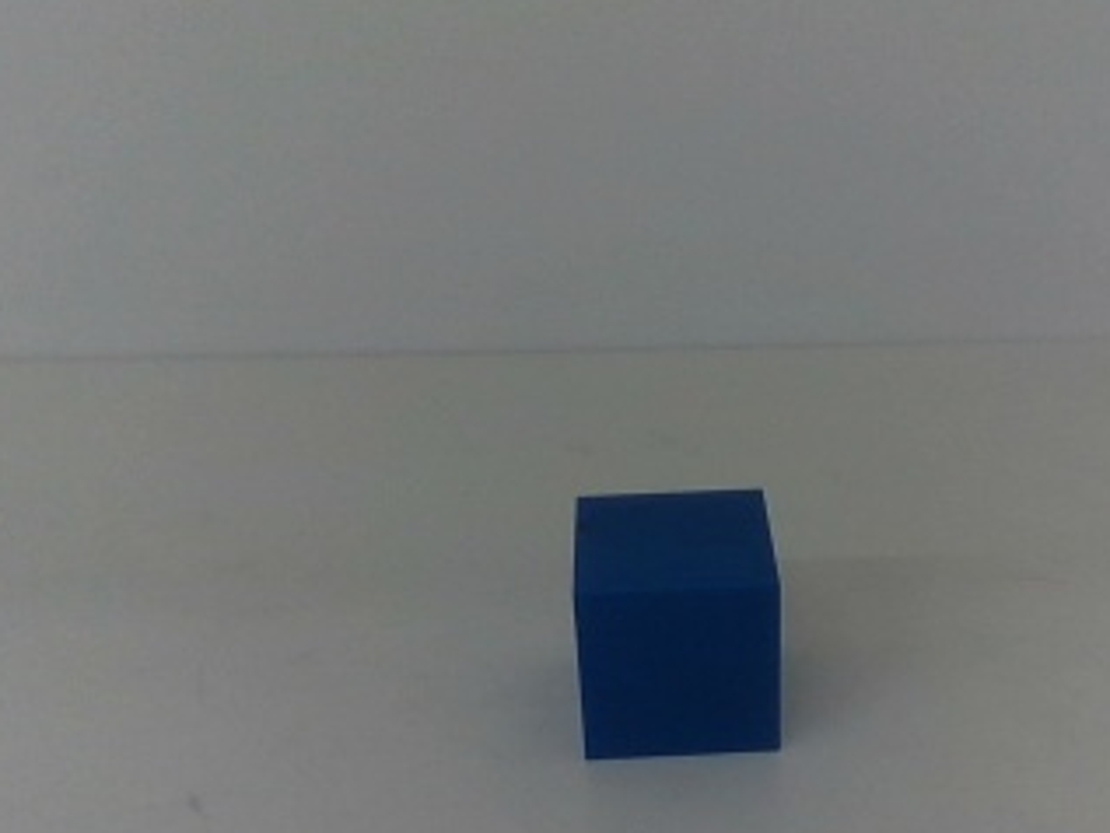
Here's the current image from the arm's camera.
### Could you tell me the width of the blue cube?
~5 centimetres

